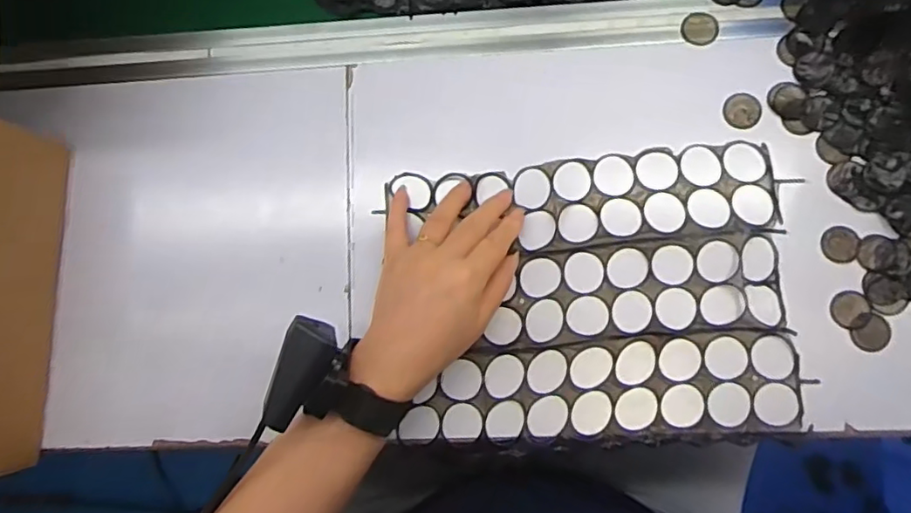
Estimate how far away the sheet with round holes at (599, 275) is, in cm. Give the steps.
Opposite edges: (389, 182), (804, 180)
Real size ≈ 30.9 cm
Size in the image = √((804 − 389)² + (182 − 180)²) = 415 px
Focal length ≈ 600 px
Distance from the camera = focal length × real size ÷ size in the image = 600 × 30.9 ÷ 415 = 44.7 cm
